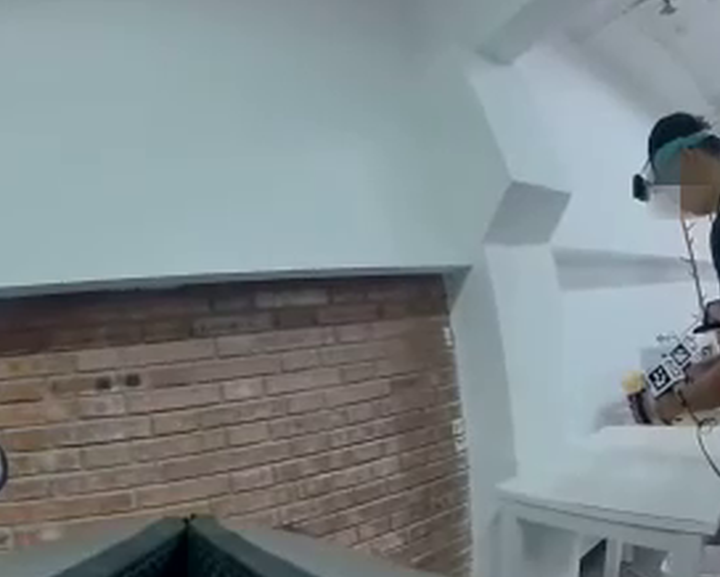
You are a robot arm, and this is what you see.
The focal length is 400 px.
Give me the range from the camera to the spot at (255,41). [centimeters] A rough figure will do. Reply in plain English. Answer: Seen from the camera, the spot at (255,41) lies at a depth of 109cm.
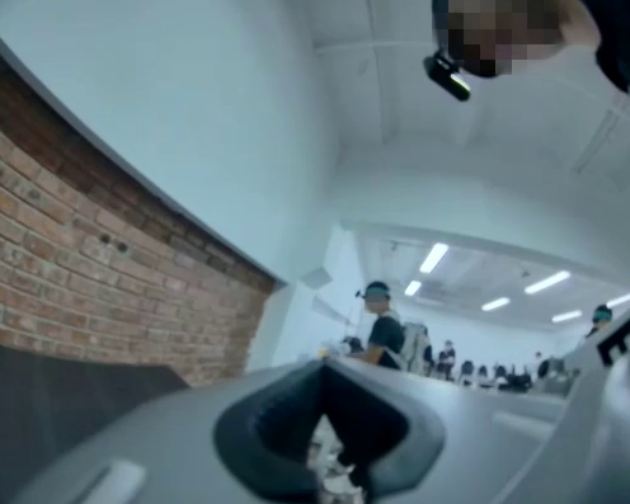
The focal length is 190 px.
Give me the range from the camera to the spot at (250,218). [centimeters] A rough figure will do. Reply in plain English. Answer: Seen from the camera, the spot at (250,218) lies at a depth of 94cm.
